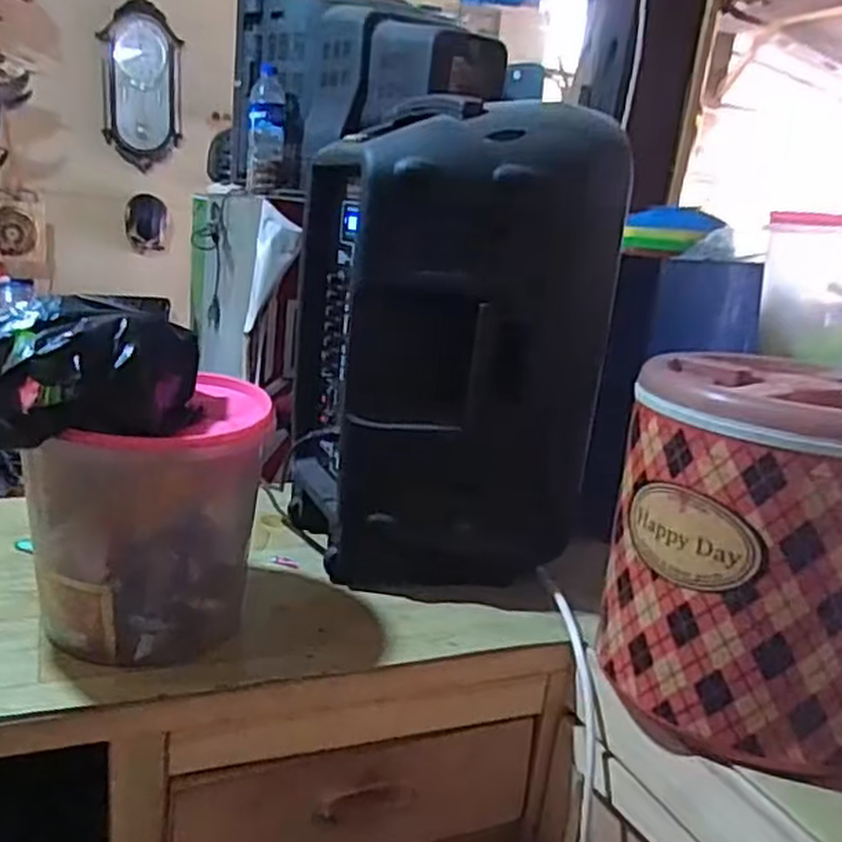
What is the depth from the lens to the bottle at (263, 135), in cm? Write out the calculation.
Edges: (266, 61), (263, 193)
True size across the view: about 25.5 cm
Size in pixels = sqrt((266 - 263)^2 + (193 - 61)^2) = 132 px
Focal length: about 780 px
Distance from the camera = focal length * true size / size in pixels = 780 * 25.5 / 132 = 150.7 cm
